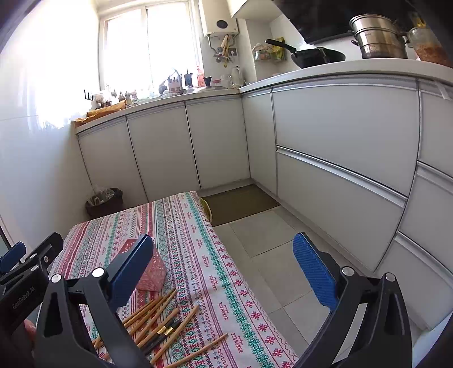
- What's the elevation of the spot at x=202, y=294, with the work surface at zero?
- Around 0 millimeters.
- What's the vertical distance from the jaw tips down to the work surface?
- Around 227 millimeters.
